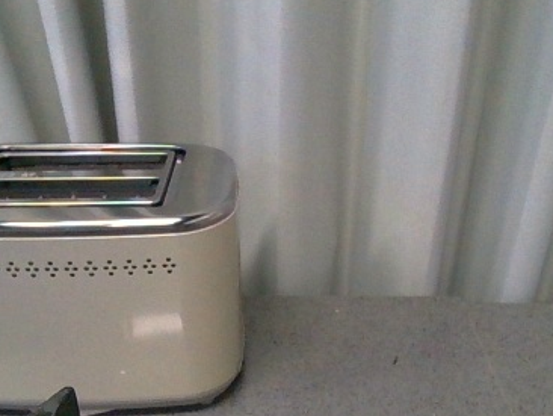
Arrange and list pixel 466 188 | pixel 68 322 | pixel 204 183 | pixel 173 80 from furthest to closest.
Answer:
pixel 466 188, pixel 173 80, pixel 204 183, pixel 68 322

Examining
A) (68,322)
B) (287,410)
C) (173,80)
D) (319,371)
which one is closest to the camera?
(68,322)

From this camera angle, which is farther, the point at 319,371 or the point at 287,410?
the point at 319,371

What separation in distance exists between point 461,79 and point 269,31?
174 millimetres

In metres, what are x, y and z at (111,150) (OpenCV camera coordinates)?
(-0.139, -0.047, 0.510)

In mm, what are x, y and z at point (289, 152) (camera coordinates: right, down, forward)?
(12, -53, 589)

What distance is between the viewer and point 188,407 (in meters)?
0.483

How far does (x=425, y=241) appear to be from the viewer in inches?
24.42

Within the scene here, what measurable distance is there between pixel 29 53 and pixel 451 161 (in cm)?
40.4

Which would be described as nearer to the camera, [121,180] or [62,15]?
[121,180]

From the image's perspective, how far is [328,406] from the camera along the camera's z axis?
0.487 meters

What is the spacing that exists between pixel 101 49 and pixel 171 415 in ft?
1.120

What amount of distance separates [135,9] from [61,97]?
10.6 centimetres

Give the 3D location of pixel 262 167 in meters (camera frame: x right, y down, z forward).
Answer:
(-0.015, -0.040, 0.610)

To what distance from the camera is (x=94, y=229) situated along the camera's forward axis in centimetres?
39.3

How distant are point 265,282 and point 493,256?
250 millimetres

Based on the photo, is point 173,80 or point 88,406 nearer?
point 88,406

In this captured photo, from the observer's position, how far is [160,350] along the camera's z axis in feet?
1.442

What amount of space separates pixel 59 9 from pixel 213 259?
272 millimetres

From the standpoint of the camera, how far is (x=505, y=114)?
1.964 ft

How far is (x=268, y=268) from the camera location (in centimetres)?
65.5

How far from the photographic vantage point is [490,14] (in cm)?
55.1

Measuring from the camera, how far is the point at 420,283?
0.644m
